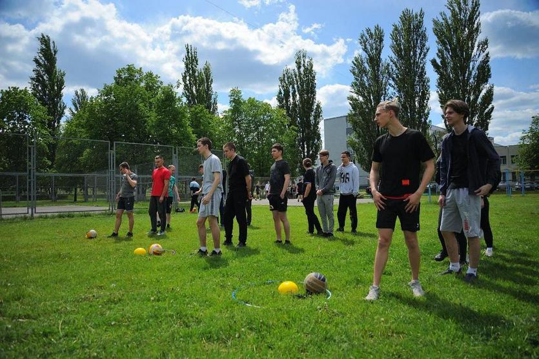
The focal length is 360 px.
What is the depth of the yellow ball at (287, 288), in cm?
422.3
